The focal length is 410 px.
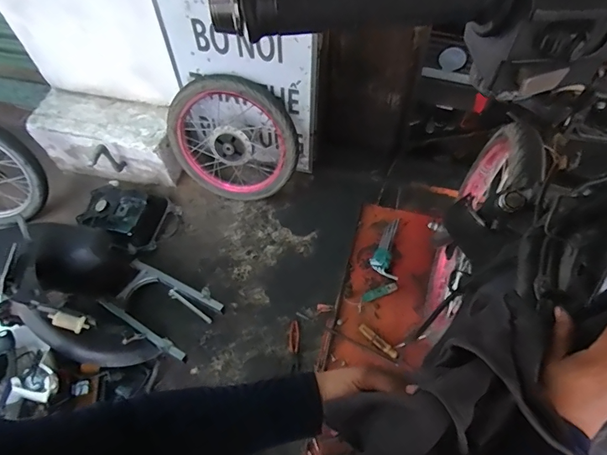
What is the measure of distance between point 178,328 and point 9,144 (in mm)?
994

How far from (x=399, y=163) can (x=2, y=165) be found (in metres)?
1.624

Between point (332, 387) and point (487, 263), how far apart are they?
314 mm

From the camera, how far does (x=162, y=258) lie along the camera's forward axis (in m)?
1.693

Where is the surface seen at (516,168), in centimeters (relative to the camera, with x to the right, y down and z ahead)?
(38.1, -10.6, 73.0)

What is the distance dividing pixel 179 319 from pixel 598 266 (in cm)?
141.2

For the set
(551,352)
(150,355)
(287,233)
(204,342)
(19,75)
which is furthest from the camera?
(19,75)

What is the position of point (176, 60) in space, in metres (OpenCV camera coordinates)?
(-0.485, -0.639, 1.555)

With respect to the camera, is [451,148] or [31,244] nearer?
[31,244]

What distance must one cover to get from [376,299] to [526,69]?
994 millimetres

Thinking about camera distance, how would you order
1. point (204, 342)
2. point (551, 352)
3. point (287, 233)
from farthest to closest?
point (287, 233) > point (204, 342) > point (551, 352)

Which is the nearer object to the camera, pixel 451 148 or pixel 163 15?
pixel 163 15

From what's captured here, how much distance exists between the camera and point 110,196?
172.3 cm

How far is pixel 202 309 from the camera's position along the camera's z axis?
1.501m

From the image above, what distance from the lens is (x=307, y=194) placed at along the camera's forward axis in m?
1.839

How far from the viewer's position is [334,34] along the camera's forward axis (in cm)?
145.4

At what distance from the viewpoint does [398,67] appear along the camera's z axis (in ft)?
5.226

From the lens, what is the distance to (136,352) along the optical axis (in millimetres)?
1359

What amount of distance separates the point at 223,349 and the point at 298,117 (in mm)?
937

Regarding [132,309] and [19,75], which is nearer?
[132,309]

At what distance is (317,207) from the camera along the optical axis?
183.1 centimetres

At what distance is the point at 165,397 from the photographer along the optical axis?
0.433m

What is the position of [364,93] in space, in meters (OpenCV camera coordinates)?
(0.257, -0.563, 1.709)
